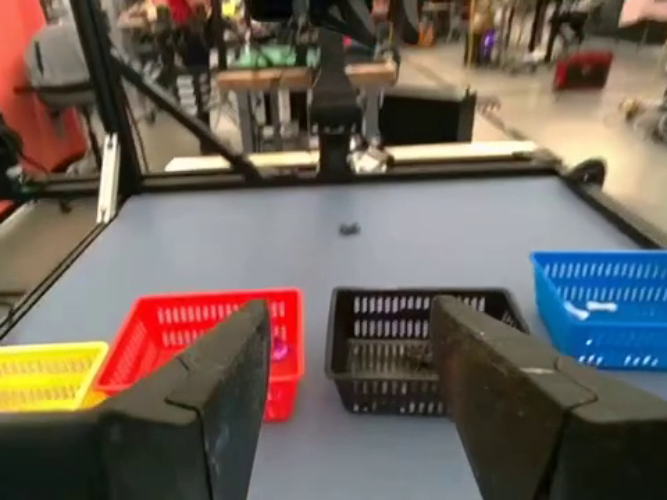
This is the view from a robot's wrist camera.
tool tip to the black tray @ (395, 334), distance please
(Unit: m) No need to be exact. About 0.32 m
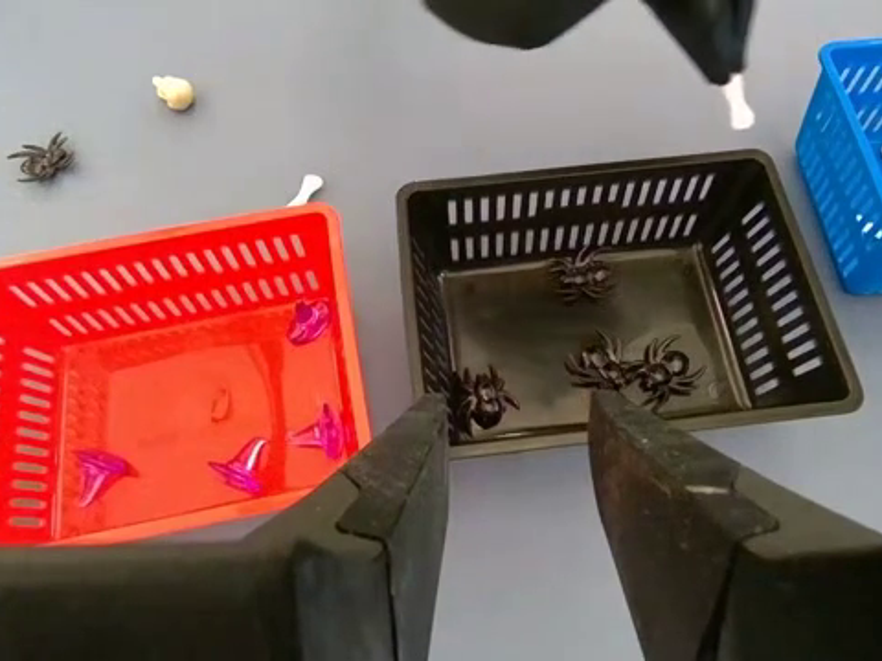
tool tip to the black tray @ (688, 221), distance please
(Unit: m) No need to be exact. About 0.20 m
